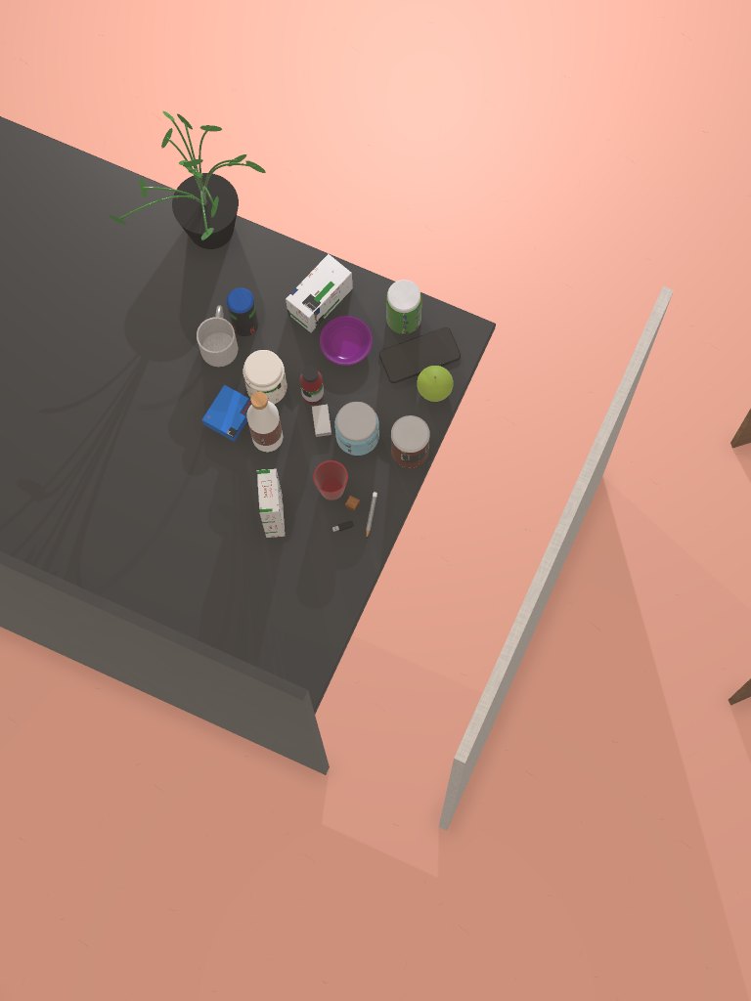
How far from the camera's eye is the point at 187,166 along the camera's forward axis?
3332 millimetres

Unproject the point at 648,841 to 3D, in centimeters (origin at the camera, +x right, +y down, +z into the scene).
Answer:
(60.4, 75.3, 401.8)

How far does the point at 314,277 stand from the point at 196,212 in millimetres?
265

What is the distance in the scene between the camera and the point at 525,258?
4.398 metres

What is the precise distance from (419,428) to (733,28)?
1.727m

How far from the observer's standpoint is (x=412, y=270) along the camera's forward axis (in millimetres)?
4393

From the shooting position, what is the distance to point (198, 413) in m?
3.584

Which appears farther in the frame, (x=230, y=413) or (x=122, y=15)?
(x=122, y=15)

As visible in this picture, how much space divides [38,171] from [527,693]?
1.566 meters

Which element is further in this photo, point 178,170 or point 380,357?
point 178,170

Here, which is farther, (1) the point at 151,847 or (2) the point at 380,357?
(1) the point at 151,847

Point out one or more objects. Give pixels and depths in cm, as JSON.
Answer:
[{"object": "bottle", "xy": [264, 423], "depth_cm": 341.3}, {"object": "box", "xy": [271, 502], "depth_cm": 334.4}]

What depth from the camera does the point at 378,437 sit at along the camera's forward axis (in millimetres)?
3553

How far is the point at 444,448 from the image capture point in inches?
168.11

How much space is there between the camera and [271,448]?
139.46 inches

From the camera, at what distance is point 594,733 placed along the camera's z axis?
408.4cm

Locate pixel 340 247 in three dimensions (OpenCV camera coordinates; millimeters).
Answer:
(-84, -613, 4411)

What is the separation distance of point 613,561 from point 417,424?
3.009 ft
